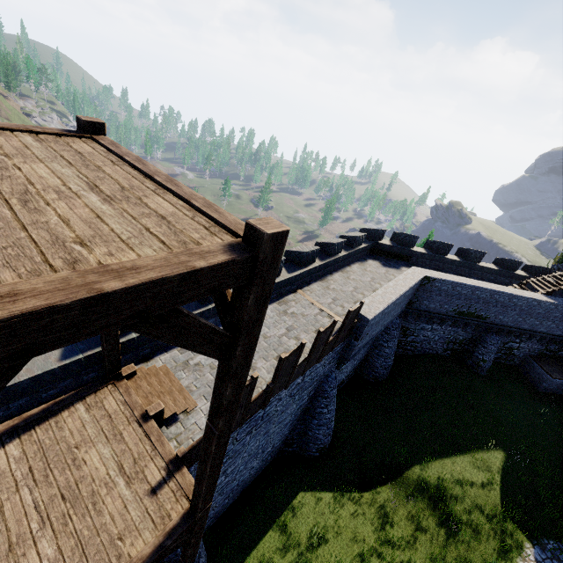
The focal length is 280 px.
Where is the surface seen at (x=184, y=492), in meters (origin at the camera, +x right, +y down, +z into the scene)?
(-1.97, 4.26, 5.70)

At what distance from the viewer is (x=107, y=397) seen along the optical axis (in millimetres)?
6922

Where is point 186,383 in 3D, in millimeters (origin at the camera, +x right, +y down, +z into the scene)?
(-2882, 3095, 8500)

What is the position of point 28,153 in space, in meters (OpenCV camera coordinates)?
(-2.82, -1.43, 3.13)

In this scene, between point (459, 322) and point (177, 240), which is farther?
point (459, 322)

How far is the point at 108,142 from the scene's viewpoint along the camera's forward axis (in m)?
4.15

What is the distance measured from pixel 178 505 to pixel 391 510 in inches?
505

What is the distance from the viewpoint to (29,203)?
2.24 meters

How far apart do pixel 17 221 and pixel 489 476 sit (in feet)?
68.3

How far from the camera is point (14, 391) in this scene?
6.39 meters

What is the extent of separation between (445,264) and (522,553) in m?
16.7

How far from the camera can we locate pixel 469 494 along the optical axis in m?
14.0

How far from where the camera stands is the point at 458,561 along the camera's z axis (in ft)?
38.8

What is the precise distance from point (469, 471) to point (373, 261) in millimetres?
13132

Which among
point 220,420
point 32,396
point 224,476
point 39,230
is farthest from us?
point 224,476

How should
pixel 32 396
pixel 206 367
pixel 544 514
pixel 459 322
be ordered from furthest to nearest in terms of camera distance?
pixel 459 322 → pixel 544 514 → pixel 206 367 → pixel 32 396

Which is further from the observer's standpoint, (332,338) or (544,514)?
(544,514)

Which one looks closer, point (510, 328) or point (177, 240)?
point (177, 240)

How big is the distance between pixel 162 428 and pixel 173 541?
8.46ft

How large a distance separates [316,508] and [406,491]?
4.84m

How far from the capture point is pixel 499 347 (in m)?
22.6

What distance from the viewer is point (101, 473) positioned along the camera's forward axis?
564 cm

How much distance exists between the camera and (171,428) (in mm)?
7320
